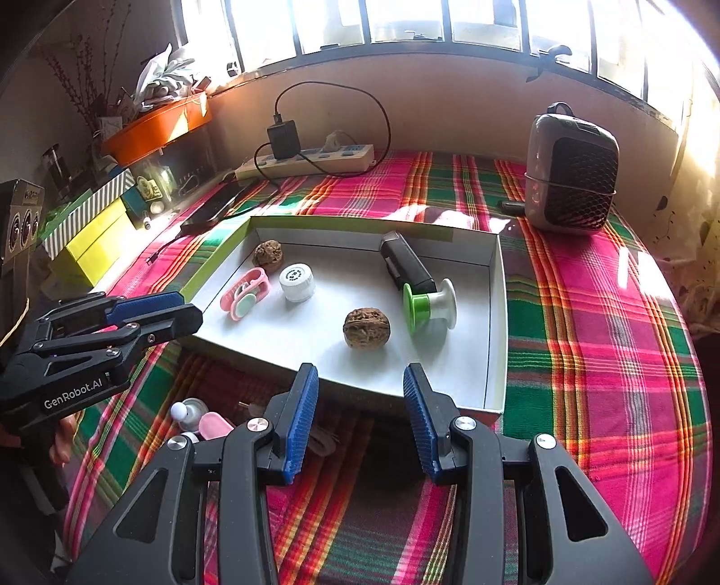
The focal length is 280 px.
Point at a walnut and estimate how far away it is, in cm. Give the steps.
Pixel: (366, 327)
Endpoints: (343, 328), (390, 328)
Span in the image = 390 − 343 = 47 px
Actual span ≈ 3.0 cm
Depth = focal length × actual span ÷ span in the image = 280 × 3.0 ÷ 47 = 17.9 cm
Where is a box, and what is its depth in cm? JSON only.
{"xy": [281, 334], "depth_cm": 20.1}
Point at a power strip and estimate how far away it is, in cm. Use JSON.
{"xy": [356, 157], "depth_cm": 38.4}
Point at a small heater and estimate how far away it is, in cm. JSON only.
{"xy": [571, 175], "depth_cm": 19.0}
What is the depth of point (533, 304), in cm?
19.1
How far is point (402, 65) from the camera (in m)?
0.34
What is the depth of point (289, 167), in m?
0.42
